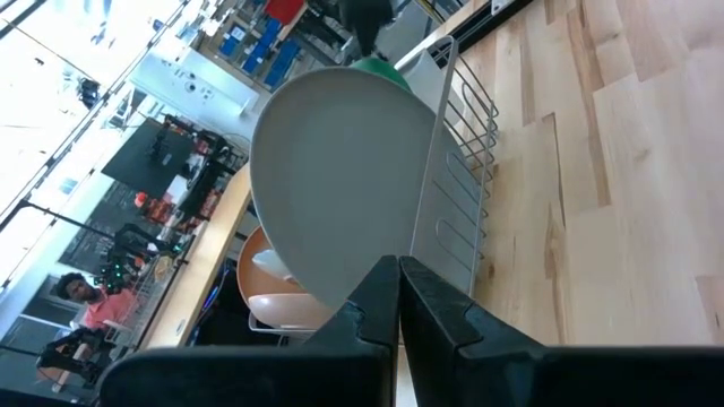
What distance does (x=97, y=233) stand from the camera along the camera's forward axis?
2702mm

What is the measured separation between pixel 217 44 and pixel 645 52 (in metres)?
4.87

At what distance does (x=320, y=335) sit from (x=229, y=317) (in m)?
2.49

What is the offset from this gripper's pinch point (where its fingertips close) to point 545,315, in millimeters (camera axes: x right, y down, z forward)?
(154, 81, 223)

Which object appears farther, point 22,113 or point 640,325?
point 22,113

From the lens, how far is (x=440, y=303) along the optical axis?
73 millimetres

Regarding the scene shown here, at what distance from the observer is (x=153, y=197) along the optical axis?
2.59m

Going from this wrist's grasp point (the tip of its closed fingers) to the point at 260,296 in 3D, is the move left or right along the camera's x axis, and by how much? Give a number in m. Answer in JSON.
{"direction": "left", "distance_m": 0.118}

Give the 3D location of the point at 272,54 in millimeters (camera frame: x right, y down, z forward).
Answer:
(-1159, -1890, 4533)

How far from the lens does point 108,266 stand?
2.58 m

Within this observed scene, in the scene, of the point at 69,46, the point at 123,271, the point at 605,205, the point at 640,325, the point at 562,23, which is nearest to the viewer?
the point at 640,325

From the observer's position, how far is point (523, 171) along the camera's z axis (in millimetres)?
442

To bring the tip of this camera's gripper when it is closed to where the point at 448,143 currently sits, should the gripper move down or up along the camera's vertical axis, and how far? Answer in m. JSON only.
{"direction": "up", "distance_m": 0.087}

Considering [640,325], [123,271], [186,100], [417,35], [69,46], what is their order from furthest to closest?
[186,100] > [69,46] > [417,35] > [123,271] > [640,325]

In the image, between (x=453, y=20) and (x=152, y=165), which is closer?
(x=453, y=20)

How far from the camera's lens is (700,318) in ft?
0.82

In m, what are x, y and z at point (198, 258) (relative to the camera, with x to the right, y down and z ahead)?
(-0.976, 0.301, 2.136)

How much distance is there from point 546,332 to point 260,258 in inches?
11.71

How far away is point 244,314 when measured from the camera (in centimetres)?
241.9

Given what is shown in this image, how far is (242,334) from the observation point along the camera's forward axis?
2305 mm

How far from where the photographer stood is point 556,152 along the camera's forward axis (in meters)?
0.42

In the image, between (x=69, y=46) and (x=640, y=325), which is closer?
(x=640, y=325)

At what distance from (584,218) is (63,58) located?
15.623 ft

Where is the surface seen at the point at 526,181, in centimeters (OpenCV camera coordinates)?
(19.0, -3.0, 43.0)

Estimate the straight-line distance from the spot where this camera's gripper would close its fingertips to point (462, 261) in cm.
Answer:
29.0

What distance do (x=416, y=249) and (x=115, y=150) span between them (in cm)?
284.3

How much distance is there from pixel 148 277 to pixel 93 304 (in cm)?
40.9
